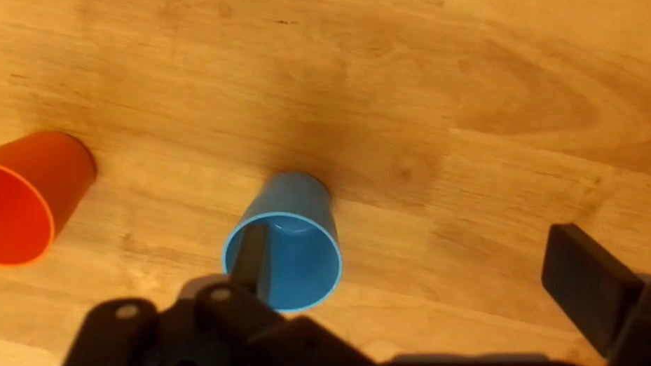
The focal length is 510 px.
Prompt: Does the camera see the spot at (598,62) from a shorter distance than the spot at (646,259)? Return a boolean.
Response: true

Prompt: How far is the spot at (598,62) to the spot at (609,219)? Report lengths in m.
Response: 0.125

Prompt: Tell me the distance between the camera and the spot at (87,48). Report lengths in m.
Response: 0.359

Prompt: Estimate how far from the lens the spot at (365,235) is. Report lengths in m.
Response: 0.414

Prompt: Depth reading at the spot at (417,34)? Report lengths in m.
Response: 0.344

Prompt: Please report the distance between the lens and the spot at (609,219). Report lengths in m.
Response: 0.396

